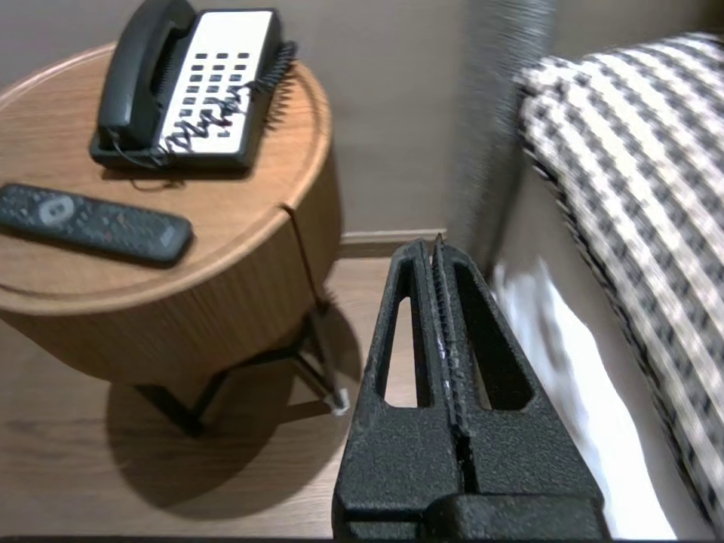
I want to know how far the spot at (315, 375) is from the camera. That's 919 mm.
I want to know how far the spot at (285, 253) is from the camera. That's 469 mm.
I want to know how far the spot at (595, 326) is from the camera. That's 361 mm.
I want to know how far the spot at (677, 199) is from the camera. That's 301 mm.
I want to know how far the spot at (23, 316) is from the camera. That's 408 mm.
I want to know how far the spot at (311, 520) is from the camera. That's 810 mm.
